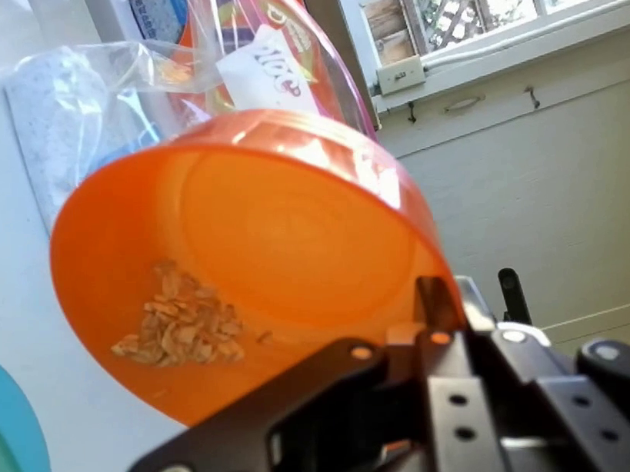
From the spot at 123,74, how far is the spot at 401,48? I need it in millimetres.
1738
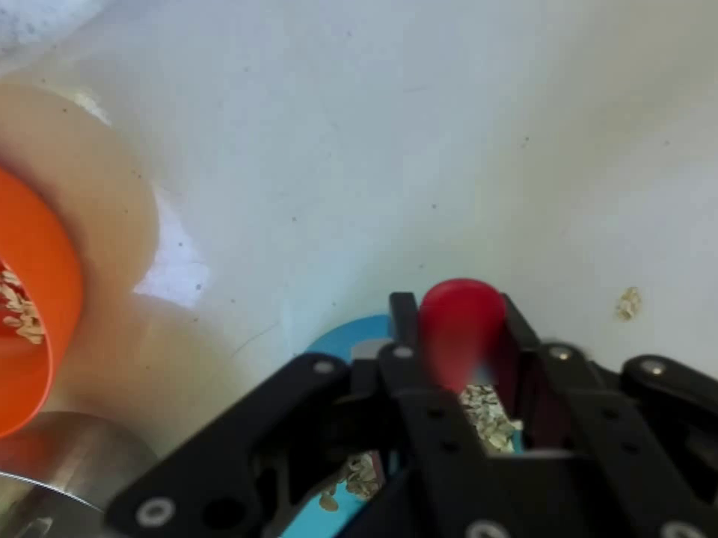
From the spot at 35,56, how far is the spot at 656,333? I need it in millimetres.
254
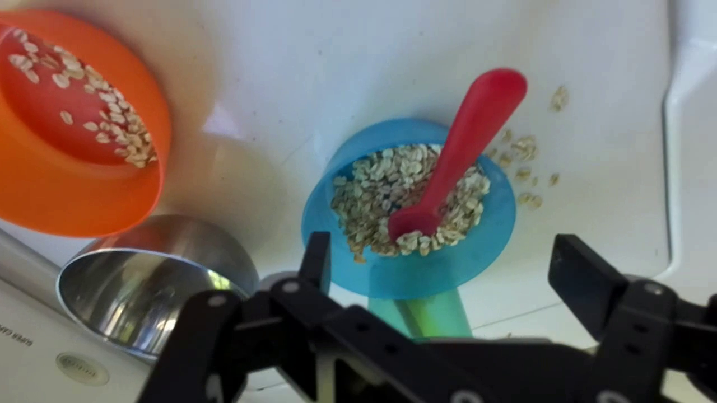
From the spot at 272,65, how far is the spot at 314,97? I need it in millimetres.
27
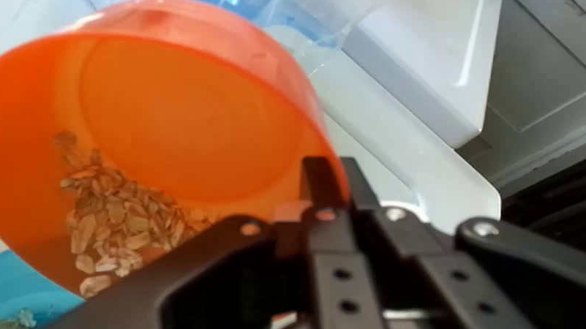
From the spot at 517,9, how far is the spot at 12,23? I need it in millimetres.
1282
